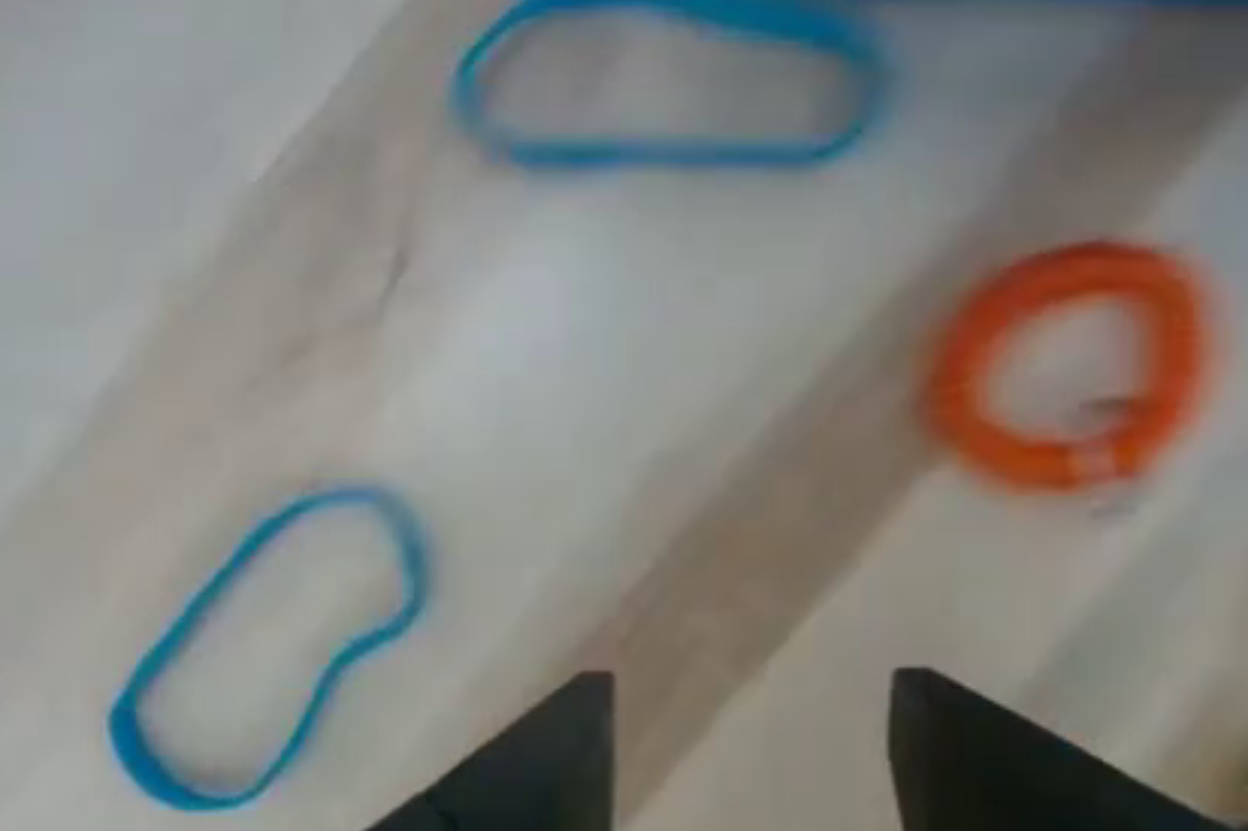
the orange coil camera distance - 7.3 inches
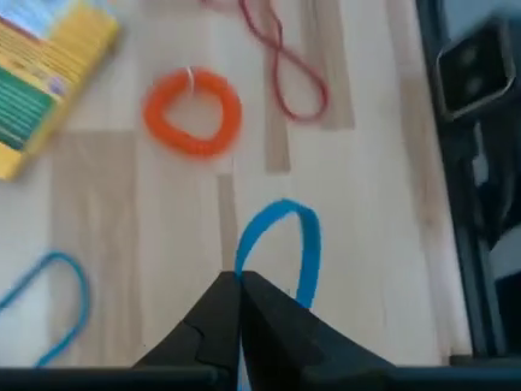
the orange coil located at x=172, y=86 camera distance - 8.8 inches
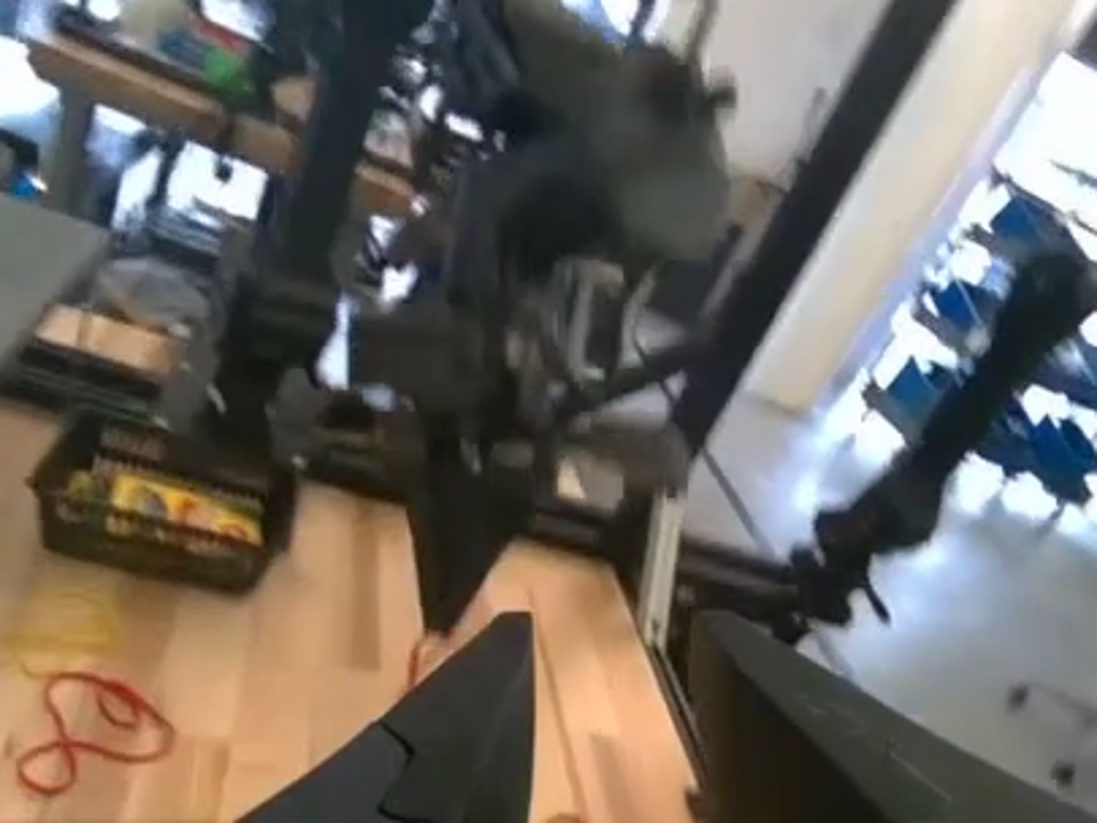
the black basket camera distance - 23.9 inches
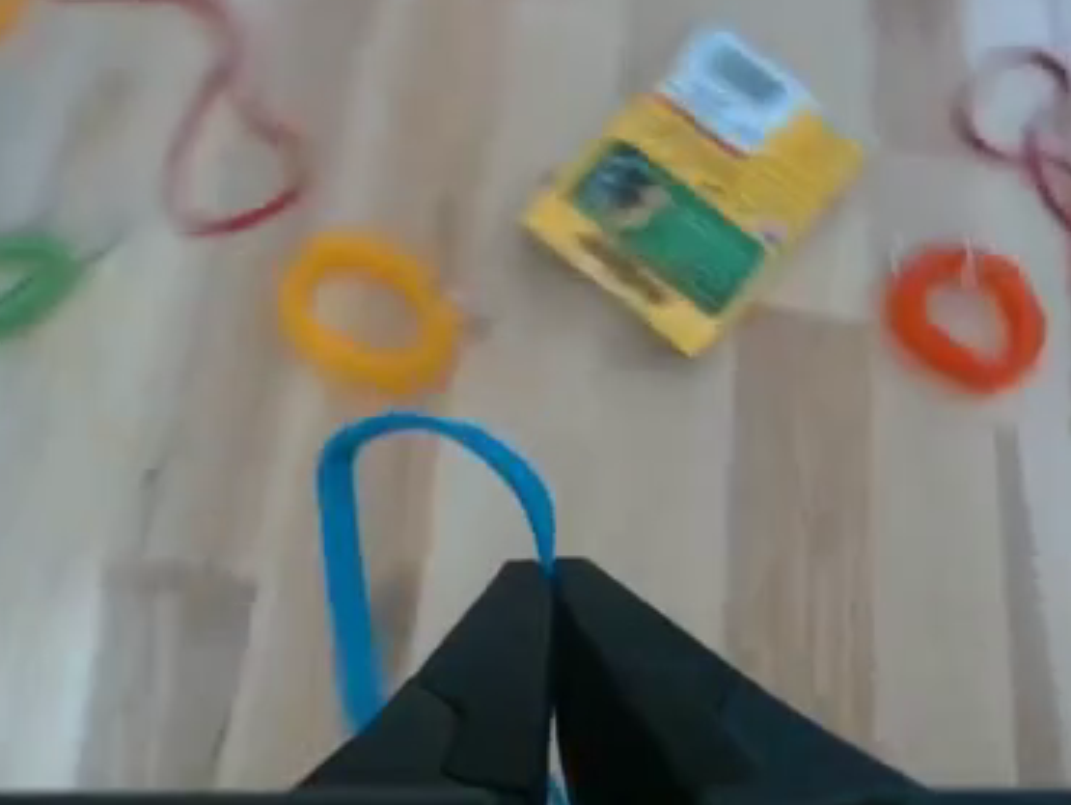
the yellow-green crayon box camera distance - 12.0 inches
